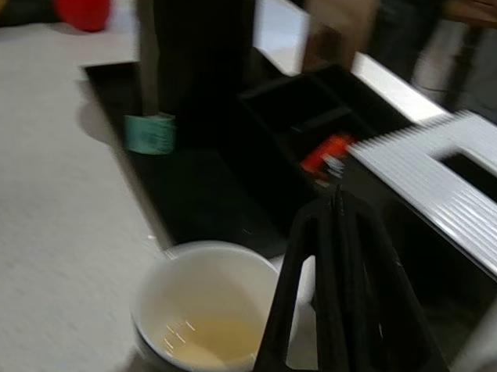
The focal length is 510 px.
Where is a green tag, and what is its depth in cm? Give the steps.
Location: (147, 129)
Edges: (126, 134), (174, 134)
Span in the image = 174 - 126 = 48 px
Real span ≈ 4.9 cm
Depth = focal length × real span / span in the image = 510 × 4.9 / 48 = 52.1 cm
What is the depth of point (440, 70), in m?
1.536
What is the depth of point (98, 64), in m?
0.664
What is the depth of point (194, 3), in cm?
44.7
